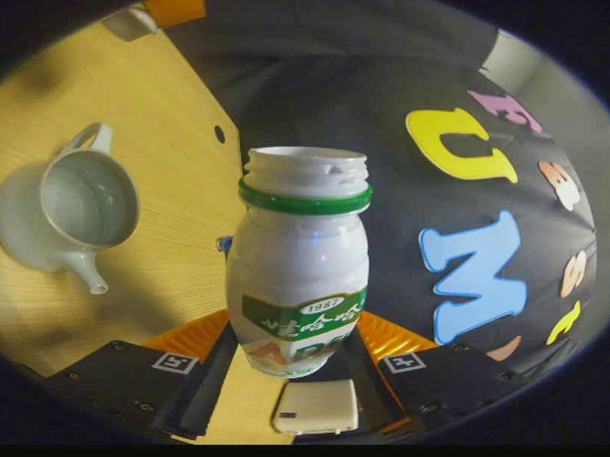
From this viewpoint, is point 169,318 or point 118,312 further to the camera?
point 169,318

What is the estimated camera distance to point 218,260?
29.8 centimetres

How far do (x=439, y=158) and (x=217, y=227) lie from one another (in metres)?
0.499

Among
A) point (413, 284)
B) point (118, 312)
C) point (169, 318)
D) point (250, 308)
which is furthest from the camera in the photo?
point (413, 284)

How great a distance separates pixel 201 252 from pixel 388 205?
14.37 inches

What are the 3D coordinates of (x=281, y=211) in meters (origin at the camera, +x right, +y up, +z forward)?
(-0.007, 0.006, 0.072)

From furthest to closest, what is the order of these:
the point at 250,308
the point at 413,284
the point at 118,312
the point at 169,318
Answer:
1. the point at 413,284
2. the point at 169,318
3. the point at 118,312
4. the point at 250,308

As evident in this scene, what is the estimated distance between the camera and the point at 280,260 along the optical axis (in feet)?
0.252

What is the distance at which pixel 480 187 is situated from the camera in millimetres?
438

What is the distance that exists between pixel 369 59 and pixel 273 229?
0.609 m

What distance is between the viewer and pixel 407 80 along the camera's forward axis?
43.6cm

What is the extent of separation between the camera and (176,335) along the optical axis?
0.095 meters

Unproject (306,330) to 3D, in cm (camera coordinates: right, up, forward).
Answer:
(0.1, -4.8, 8.9)

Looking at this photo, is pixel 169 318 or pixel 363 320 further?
pixel 169 318

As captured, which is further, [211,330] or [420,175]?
[420,175]

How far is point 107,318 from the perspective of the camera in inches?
4.25

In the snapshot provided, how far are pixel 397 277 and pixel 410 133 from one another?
0.363m

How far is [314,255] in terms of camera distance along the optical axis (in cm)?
7.7

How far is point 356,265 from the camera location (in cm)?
8.6

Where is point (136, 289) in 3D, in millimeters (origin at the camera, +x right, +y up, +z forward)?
(-132, -56, 146)

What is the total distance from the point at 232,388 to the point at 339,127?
1.892 ft

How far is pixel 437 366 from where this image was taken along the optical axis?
0.214 feet
